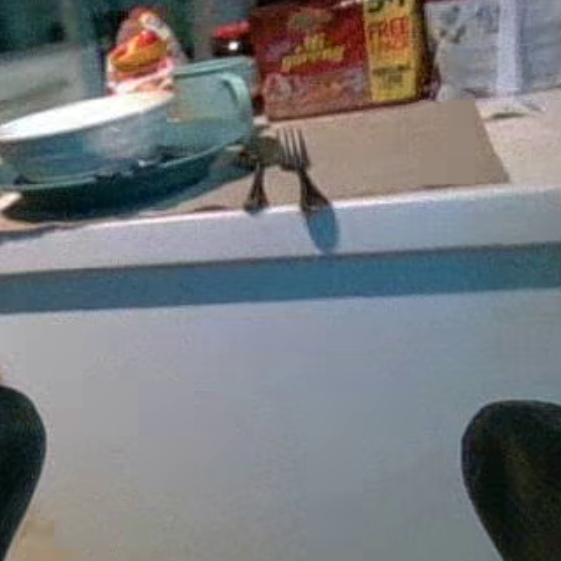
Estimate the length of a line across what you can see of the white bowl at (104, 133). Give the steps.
Actual size: about 12.8 cm
Opposite edges: (3, 157), (165, 119)
Apparent size = sqrt((165 - 3)^2 + (157 - 119)^2) = 166 px
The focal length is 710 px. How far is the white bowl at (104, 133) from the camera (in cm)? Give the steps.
Distance = focal length * actual size / apparent size = 710 * 12.8 / 166 = 54.7 cm
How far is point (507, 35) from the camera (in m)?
0.680
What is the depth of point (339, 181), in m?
0.515
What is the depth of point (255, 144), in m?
0.610
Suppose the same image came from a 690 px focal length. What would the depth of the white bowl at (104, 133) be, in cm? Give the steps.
Distance = focal length * actual size / apparent size = 690 * 12.8 / 166 = 53.2 cm
